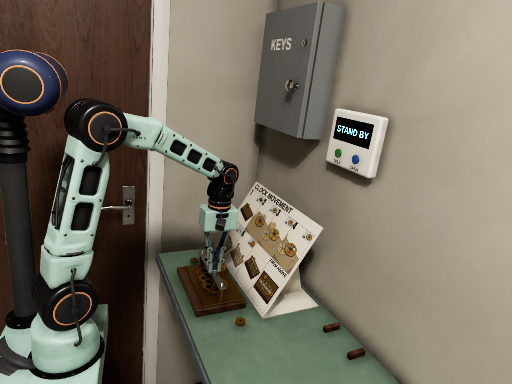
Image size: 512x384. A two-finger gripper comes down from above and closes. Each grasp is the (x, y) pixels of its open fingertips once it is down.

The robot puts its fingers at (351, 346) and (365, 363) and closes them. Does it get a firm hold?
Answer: Yes

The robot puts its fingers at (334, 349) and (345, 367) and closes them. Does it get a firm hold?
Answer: No

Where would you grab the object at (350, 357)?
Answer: [[350, 347], [362, 364]]

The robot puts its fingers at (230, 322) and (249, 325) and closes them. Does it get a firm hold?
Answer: Yes

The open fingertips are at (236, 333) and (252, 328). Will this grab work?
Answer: No

